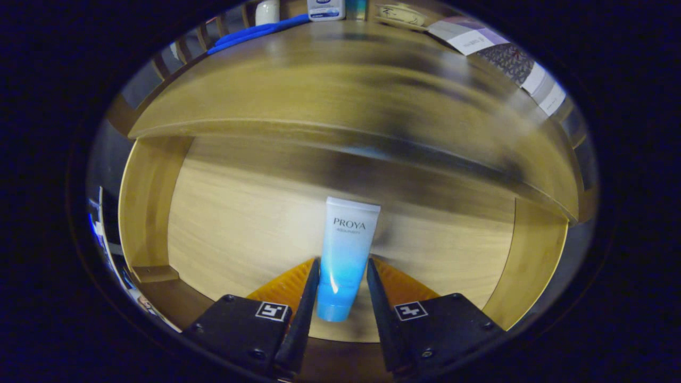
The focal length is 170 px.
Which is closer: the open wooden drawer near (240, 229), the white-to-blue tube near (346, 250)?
white-to-blue tube
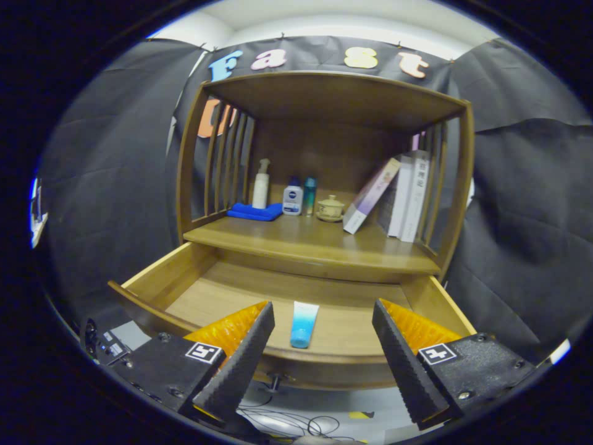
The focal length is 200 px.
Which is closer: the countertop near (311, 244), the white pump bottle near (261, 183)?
countertop
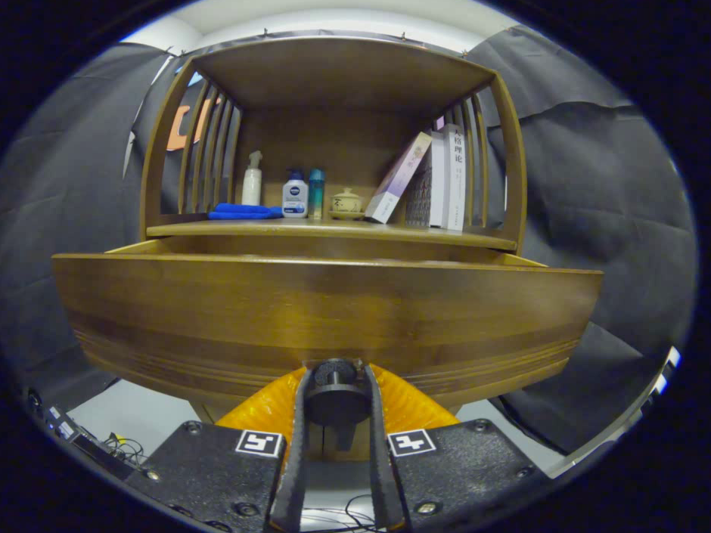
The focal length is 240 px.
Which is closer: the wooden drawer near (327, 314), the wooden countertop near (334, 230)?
wooden drawer
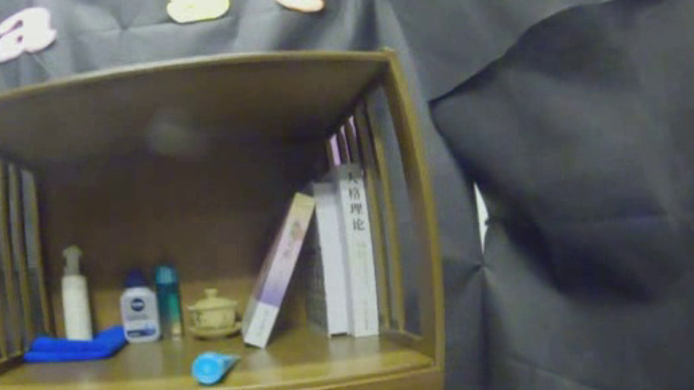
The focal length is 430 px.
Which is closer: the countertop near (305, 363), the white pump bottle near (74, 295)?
countertop
